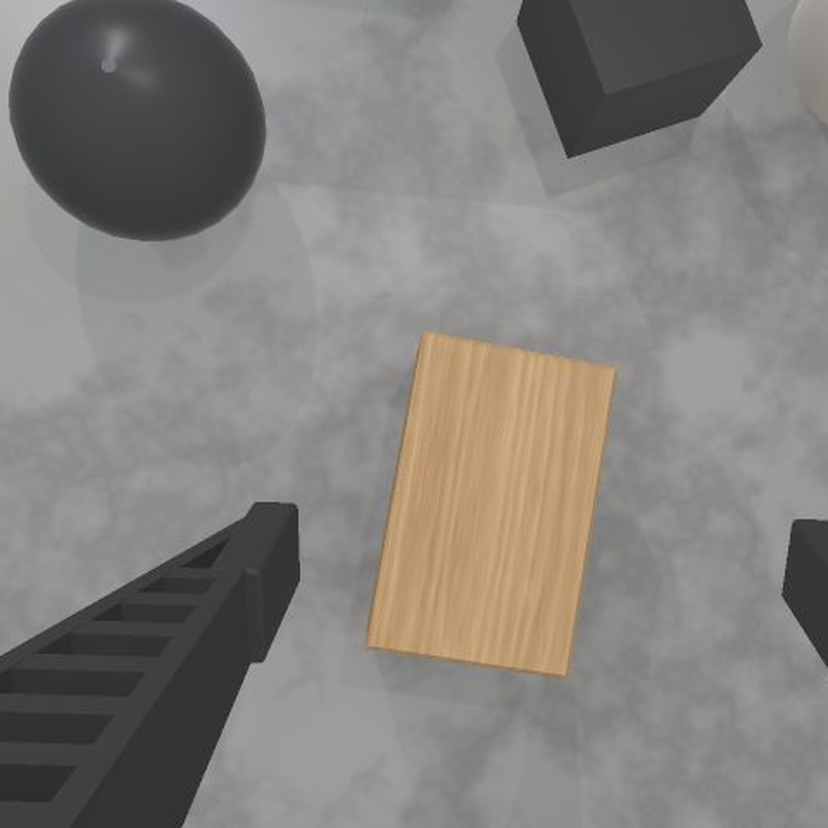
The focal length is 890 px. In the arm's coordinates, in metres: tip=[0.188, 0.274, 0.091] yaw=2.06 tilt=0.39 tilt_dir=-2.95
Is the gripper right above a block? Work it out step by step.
Block: at (492, 508)
Where the gripper would land: (488, 529)
Gap right in the picture ≈ 0.001 m
Gap up in the picture ≈ 0.005 m
Picture right, in the arm's axes = (cos(yaw), sin(yaw)) = (cos(2.06), sin(2.06)) = (-0.470, 0.883)
Picture up, in the arm's axes = (-sin(yaw), cos(yaw)) = (-0.883, -0.470)
Move = gap right * picture right + gap up * picture up = 0.001 * (-0.470, 0.883) + 0.005 * (-0.883, -0.470) = (-0.005, -0.001) m
Target = tip + move = (0.188, 0.274) + (-0.005, -0.001) = (0.183, 0.273) m
Distance to move = sqrt((-0.005)^2 + (-0.001)^2) = 0.005 m
Lined up (within 0.02 m)? 0.005 < 0.02, so yes
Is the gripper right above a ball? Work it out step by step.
Ball: at (137, 118)
Where the gripper would land: (488, 529)
Gap right in the picture ≈ -0.081 m
Gap up in the picture ≈ 0.088 m
Picture right, in the arm's axes = (cos(yaw), sin(yaw)) = (cos(2.06), sin(2.06)) = (-0.470, 0.883)
Picture up, in the arm's axes = (-sin(yaw), cos(yaw)) = (-0.883, -0.470)
Move = gap right * picture right + gap up * picture up = -0.081 * (-0.470, 0.883) + 0.088 * (-0.883, -0.470) = (-0.040, -0.113) m
Target = tip + move = (0.188, 0.274) + (-0.040, -0.113) = (0.148, 0.161) m
Distance to move = sqrt((-0.040)^2 + (-0.113)^2) = 0.120 m
Lined up (within 0.02 m)? 0.120 >= 0.02, so no
